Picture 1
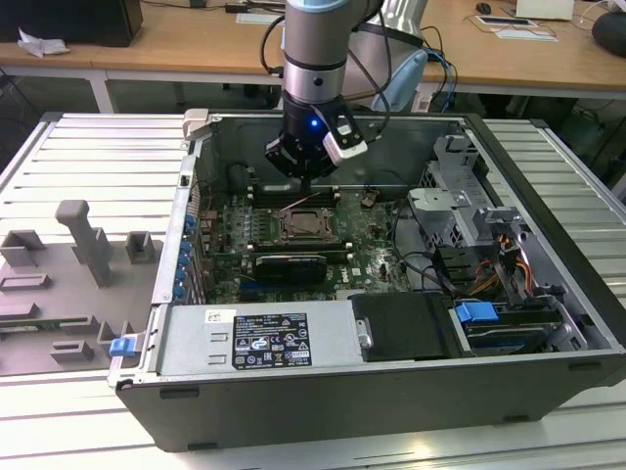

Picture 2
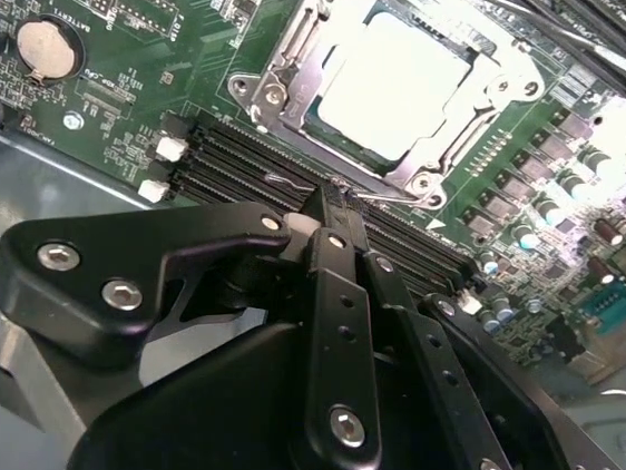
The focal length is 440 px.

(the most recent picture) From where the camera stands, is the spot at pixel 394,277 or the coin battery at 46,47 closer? spot at pixel 394,277
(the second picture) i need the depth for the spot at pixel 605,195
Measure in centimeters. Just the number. 19.0
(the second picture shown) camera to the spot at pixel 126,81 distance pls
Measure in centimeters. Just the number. 16.6
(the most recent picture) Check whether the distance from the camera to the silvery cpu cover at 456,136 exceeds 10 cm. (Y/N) Y
